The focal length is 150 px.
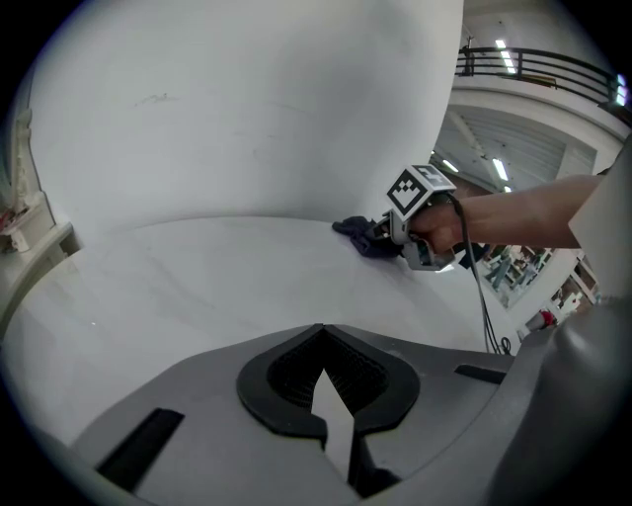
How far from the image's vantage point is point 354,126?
0.978 ft

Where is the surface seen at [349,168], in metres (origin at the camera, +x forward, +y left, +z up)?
(0.362, -0.080, 0.224)

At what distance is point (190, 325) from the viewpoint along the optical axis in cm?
12.1

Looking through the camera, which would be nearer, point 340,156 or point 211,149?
point 211,149

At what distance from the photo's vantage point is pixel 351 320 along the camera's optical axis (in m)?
0.180

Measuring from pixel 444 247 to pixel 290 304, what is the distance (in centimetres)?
24.2

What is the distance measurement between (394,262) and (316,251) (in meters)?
0.181

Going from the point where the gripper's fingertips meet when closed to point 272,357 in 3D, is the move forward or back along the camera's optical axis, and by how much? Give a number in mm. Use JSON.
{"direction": "back", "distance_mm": 46}

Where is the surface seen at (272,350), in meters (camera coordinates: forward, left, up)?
(0.070, 0.025, -0.052)

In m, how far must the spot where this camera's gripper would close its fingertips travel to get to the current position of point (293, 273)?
0.123

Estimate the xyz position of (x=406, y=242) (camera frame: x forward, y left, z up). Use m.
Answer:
(0.222, -0.141, 0.017)

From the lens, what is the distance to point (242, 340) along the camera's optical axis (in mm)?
129

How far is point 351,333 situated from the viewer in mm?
92

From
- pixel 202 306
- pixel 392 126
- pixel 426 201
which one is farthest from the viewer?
pixel 392 126

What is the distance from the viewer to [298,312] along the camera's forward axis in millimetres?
173

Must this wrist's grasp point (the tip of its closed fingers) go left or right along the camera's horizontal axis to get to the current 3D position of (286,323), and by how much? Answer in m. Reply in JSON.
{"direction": "left", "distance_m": 0.044}

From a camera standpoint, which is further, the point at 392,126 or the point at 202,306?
the point at 392,126

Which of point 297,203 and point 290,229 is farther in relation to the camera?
point 297,203

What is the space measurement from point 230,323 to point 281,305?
6.2cm

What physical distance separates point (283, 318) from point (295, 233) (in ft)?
0.612

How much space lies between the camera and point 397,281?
266mm

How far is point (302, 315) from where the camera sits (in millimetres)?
171

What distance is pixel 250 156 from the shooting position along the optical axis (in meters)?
0.273

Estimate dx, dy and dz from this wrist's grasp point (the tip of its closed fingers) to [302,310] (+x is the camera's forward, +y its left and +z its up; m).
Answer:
(0.066, 0.028, -0.018)

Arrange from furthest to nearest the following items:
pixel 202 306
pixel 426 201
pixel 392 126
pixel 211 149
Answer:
1. pixel 392 126
2. pixel 211 149
3. pixel 426 201
4. pixel 202 306

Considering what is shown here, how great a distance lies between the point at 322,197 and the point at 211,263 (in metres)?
0.303

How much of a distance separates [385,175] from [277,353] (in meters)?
0.502
